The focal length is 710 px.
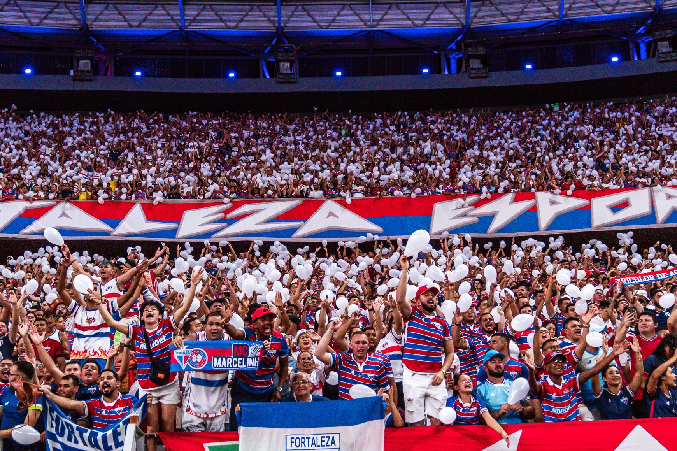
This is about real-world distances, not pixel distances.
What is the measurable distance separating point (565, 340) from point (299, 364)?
2.57 metres

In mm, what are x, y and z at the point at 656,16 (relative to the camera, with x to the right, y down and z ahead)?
(10150, -6675, 22660)

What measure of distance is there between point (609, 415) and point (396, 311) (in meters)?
2.11

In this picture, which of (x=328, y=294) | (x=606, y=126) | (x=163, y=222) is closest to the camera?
(x=328, y=294)

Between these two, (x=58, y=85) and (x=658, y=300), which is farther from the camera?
(x=58, y=85)

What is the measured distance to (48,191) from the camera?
17.8m

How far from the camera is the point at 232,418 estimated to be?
634cm

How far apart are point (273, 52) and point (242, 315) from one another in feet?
59.0

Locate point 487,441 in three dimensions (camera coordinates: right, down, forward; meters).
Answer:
(1.23, 1.79, 5.93)

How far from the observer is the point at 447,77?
2323 centimetres

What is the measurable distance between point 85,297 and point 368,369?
3.09 m

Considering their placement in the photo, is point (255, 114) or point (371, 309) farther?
point (255, 114)

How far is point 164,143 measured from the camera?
20609mm

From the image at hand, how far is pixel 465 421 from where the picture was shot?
6158 millimetres

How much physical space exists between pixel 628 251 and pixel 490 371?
451 inches

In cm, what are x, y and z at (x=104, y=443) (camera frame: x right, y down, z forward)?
(-185, 172, 559)

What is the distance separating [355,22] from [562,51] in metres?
7.80

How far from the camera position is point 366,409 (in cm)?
585

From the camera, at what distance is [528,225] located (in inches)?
671

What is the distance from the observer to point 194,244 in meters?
17.1

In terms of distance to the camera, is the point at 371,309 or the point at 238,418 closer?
the point at 238,418

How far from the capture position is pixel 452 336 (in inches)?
280

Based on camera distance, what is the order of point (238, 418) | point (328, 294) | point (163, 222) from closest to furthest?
point (238, 418) → point (328, 294) → point (163, 222)
